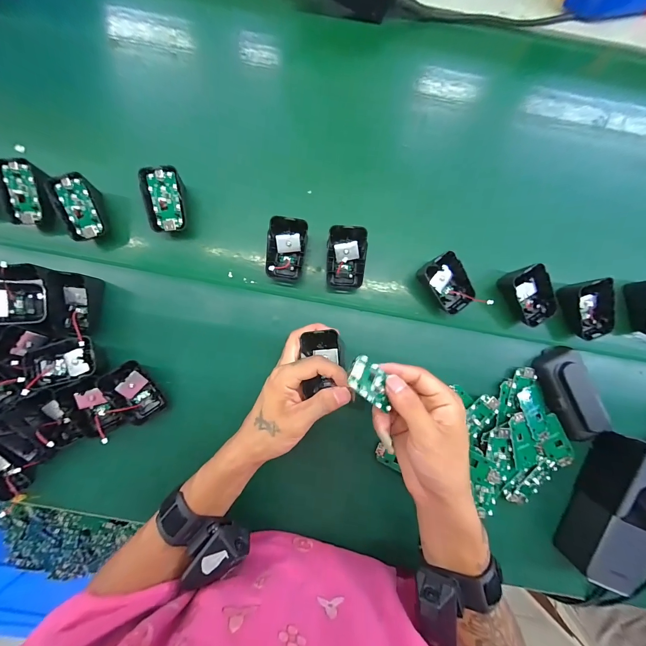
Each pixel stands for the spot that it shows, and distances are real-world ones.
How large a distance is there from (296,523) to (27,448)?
327mm

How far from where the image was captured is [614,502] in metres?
0.315

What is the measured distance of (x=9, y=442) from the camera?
0.334m

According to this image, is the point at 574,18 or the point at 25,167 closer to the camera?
the point at 25,167

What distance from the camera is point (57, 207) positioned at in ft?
1.117

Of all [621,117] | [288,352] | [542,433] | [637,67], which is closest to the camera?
[288,352]

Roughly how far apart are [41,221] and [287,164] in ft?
1.217

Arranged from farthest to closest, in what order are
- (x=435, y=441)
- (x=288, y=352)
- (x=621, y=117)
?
(x=621, y=117) → (x=288, y=352) → (x=435, y=441)

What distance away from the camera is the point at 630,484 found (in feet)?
1.011

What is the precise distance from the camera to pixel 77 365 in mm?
327

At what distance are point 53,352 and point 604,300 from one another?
0.636 meters

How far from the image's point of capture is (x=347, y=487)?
1.145ft

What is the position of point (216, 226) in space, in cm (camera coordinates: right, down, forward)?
(-17.4, -15.8, 48.5)

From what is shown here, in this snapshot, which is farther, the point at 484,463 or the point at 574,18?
the point at 574,18

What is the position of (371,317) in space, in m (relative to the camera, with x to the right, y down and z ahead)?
(0.058, -0.006, 0.361)

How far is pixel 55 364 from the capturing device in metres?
0.327

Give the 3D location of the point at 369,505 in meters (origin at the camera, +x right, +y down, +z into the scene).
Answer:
(0.054, 0.213, 0.347)

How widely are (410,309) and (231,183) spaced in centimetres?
35.2

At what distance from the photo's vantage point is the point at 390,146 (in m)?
0.736

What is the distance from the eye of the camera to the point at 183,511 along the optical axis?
0.275 meters

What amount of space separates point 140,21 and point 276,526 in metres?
0.645

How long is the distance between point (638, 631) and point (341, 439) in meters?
0.614
